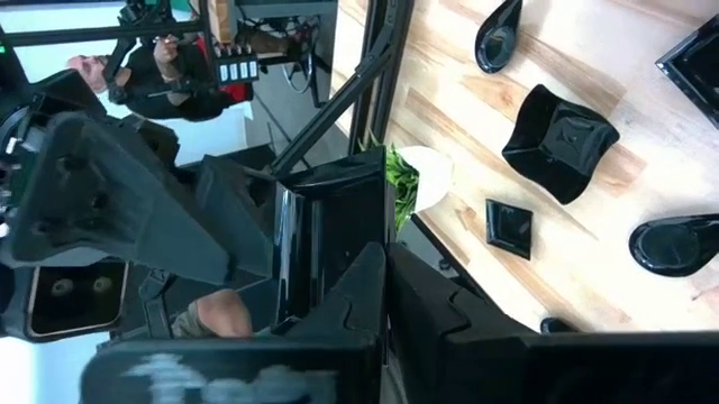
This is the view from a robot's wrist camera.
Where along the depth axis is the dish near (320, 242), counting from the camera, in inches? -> 5.7 inches
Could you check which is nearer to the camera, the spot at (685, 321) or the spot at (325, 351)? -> the spot at (325, 351)
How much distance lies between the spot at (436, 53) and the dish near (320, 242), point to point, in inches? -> 15.6 inches
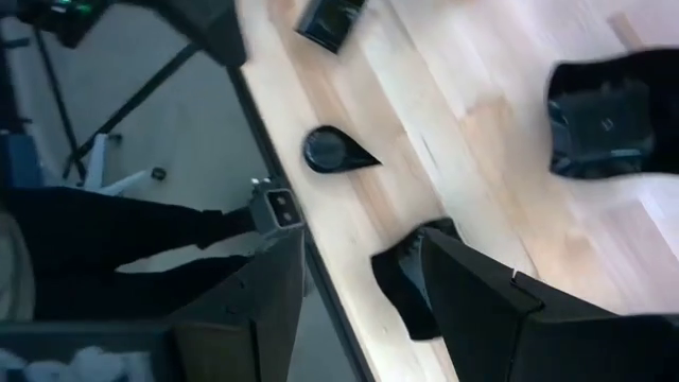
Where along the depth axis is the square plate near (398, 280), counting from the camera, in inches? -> 12.4 inches
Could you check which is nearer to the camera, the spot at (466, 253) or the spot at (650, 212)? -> the spot at (466, 253)
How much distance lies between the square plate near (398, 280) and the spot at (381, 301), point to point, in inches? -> 1.9 inches
